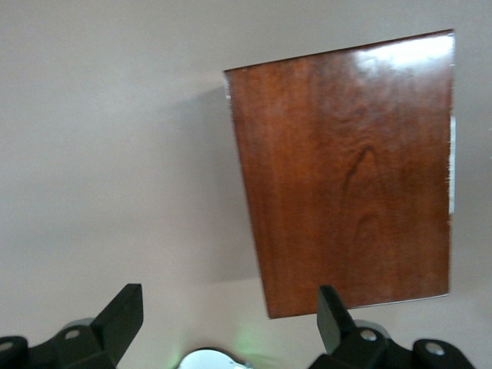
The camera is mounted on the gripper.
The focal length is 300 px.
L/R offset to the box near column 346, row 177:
right 13.1cm
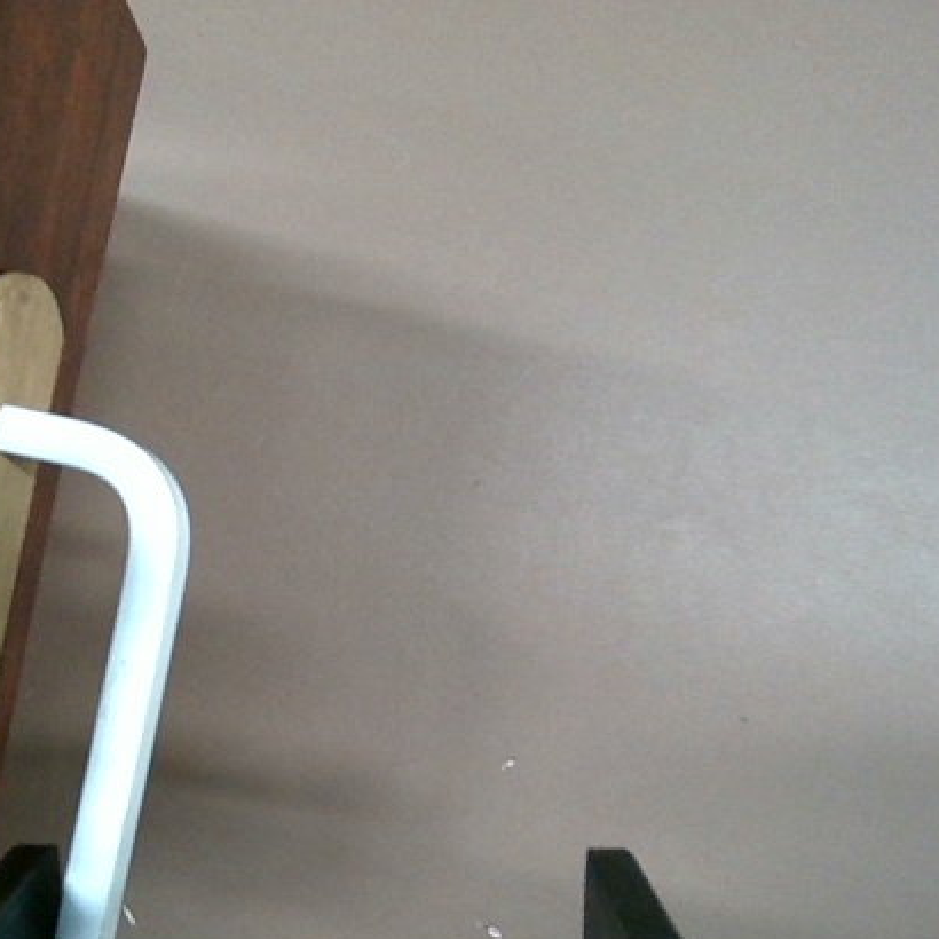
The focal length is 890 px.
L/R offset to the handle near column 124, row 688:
left 2.8cm
